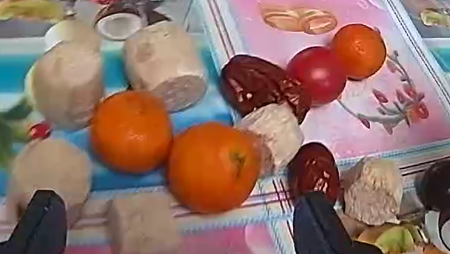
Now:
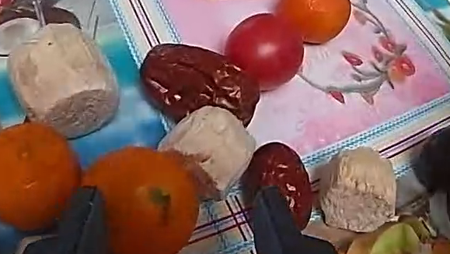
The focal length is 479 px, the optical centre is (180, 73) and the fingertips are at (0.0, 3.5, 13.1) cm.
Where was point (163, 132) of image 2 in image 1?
[232, 121]
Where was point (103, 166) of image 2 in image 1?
[193, 133]
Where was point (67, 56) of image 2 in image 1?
[179, 46]
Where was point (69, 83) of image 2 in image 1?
[178, 67]
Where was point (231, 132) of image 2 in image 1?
[290, 124]
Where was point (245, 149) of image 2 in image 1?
[298, 140]
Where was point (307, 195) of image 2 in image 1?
[335, 187]
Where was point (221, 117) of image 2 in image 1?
[285, 112]
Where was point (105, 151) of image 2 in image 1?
[193, 123]
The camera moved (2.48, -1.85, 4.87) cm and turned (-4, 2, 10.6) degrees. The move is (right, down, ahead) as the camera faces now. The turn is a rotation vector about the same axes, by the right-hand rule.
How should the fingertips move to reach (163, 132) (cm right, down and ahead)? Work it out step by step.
In image 1: (232, 121)
Lens distortion: small
Without the rotation = (232, 121) rotated by (4, -2, -10.6) degrees = (220, 79)
Shift in x = 220 - 163 = 57 px
Pixels from centre = 220 - 180 = 40 px
Depth = (focal length * move right - pixels from centre * move ahead) / shift = (479 * 2.48 - 40 * 4.87) / 57 = (1187.92 - 194.8) / 57 = 993.12 / 57 = 17.4 cm
Right of the camera = (x - centre x) * depth / focal length = (163 - 180) * 17.4 / 479 = -0.6 cm
Down from the camera = (y - centre y) * depth / focal length = (132 - 73) * 17.4 / 479 = 2.1 cm
Offset = (right, down, depth) - fingertips = (-0.6, 2.1, 17.4) - (0.0, 3.5, 13.1) = (-0.6, -1.4, 4.3) cm
Would closing now pinch that exact spot? no
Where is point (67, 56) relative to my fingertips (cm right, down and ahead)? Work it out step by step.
In image 1: (179, 46)
Lens distortion: small
Without the rotation = (179, 46) rotated by (4, -2, -10.6) degrees = (154, 15)
Shift in x = 154 - 67 = 87 px
Pixels from centre = 154 - 180 = -26 px
Depth = (focal length * move right - pixels from centre * move ahead) / shift = (479 * 2.48 - (-26) * 4.87) / 87 = (1187.92 - (-126.62)) / 87 = 1314.54 / 87 = 15.1 cm
Right of the camera = (x - centre x) * depth / focal length = (67 - 180) * 15.1 / 479 = -3.6 cm
Down from the camera = (y - centre y) * depth / focal length = (56 - 73) * 15.1 / 479 = -0.5 cm
Offset = (right, down, depth) - fingertips = (-3.6, -0.5, 15.1) - (0.0, 3.5, 13.1) = (-3.6, -4.0, 2.0) cm
Would closing now pinch that exact spot? no
